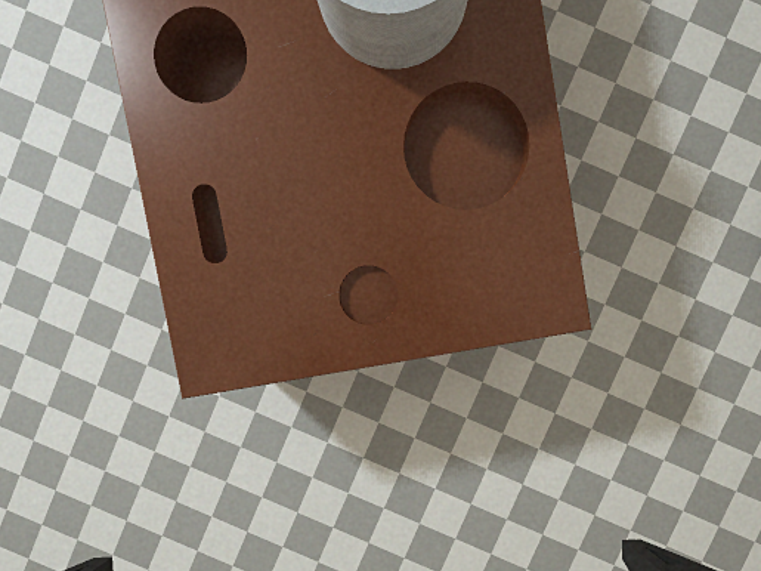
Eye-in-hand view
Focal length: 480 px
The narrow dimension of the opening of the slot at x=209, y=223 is 9 mm.
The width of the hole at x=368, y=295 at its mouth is 21 mm.
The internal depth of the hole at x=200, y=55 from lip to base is 21 mm.
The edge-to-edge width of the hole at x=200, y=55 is 33 mm.
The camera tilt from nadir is 4 deg.
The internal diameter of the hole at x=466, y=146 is 45 mm.
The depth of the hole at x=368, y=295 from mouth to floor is 3 mm.
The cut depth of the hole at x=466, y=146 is 10 mm.
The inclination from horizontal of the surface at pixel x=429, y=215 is 0 deg.
